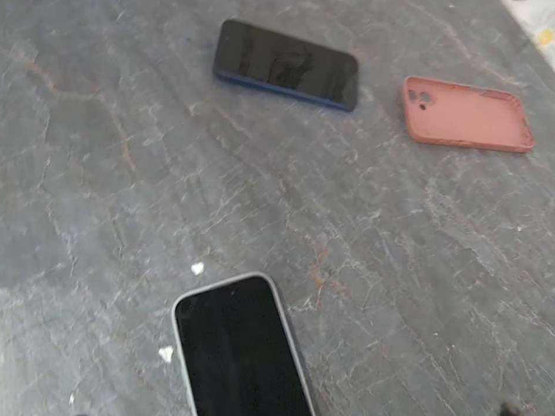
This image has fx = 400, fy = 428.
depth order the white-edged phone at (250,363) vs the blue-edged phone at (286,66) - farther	blue-edged phone
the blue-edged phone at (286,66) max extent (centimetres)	15
